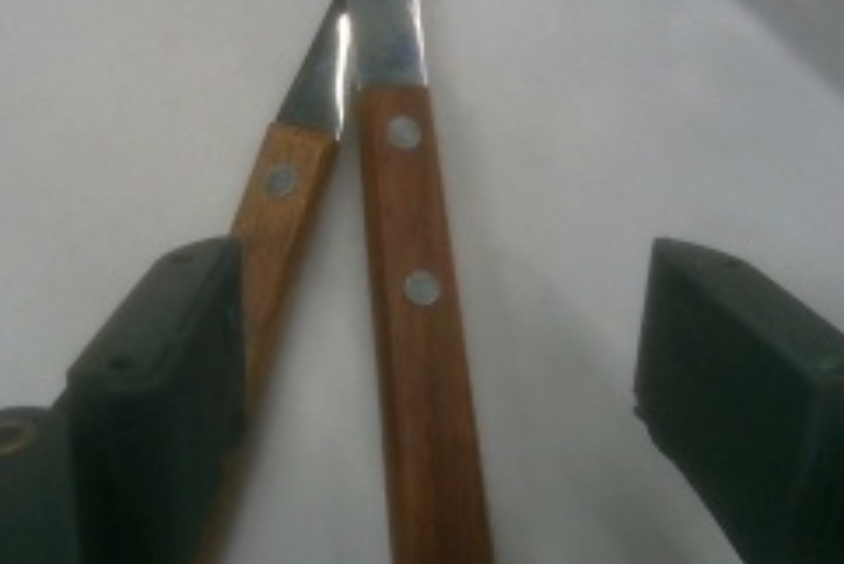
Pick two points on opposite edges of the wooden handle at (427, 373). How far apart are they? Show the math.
Real size: about 1.3 cm
Opposite edges: (384, 378), (468, 369)
Size in the image = sqrt((468 - 384)^2 + (378 - 369)^2) = 84 px
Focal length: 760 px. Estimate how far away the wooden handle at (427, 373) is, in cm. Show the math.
Depth = focal length * real size / size in the image = 760 * 1.3 / 84 = 11.8 cm
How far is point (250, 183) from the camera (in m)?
0.13
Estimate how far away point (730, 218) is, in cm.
13.1
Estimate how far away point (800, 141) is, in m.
0.13
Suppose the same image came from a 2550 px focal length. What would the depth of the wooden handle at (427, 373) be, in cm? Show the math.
Depth = focal length * real size / size in the image = 2550 * 1.3 / 84 = 39.5 cm
